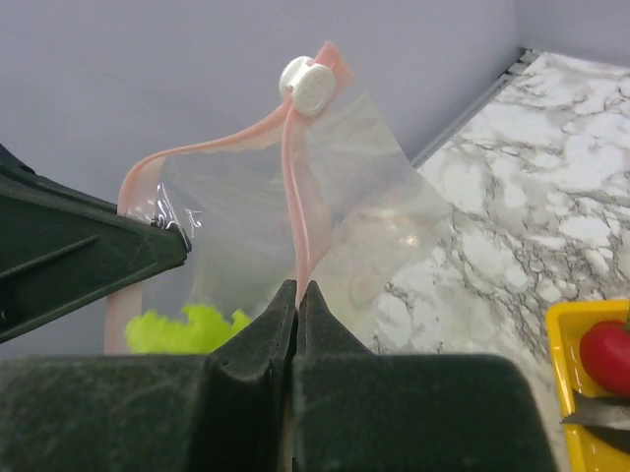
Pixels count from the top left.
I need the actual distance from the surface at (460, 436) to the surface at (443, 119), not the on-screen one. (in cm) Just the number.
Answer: 76.1
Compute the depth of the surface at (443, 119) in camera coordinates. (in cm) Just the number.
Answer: 71.8
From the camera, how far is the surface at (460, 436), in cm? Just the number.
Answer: 3.0
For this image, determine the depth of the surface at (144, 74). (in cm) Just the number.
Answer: 44.1
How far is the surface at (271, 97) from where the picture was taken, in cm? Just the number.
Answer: 53.1
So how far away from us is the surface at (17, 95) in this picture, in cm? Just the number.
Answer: 39.3
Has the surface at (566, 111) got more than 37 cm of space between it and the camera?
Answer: yes
